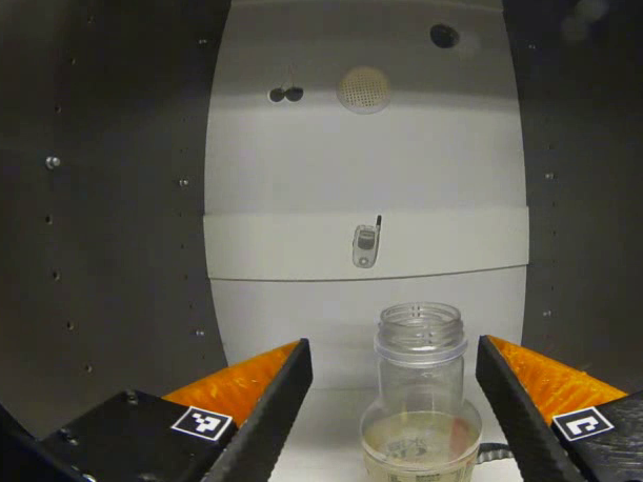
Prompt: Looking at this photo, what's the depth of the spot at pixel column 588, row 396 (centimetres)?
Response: 7.5 cm from the camera.

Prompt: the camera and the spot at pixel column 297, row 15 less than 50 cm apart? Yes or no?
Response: yes

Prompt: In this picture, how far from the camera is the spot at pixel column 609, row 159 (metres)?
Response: Depth: 0.163 m.

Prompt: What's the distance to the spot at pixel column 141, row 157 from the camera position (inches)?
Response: I'd estimate 8.8 in.

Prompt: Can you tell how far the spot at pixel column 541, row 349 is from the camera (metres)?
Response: About 0.280 m.

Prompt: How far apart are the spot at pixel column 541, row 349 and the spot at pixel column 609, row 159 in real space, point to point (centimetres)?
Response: About 23.1 cm.

